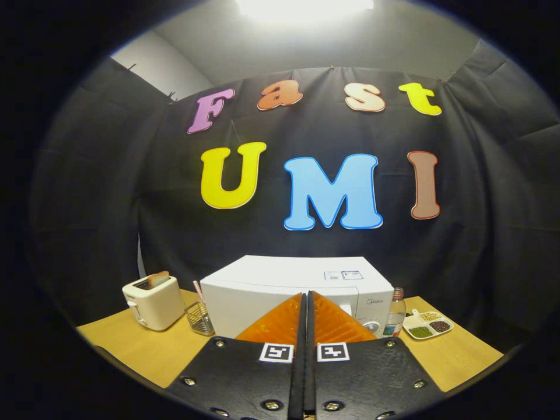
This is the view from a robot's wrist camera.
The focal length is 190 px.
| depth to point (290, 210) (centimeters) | 67 |
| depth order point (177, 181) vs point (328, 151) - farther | point (177, 181) |
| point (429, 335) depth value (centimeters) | 28 |
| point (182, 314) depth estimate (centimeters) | 51 |
